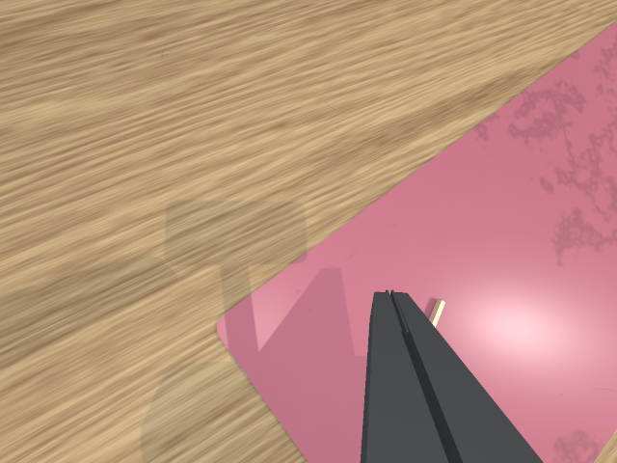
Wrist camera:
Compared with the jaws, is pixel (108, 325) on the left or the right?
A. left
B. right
A
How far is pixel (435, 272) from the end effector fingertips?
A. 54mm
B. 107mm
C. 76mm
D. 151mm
B
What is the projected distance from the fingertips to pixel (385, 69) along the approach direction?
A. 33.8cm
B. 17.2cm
B
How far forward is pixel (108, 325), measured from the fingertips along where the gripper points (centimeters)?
3.2cm
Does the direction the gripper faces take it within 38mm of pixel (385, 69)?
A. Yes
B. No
B
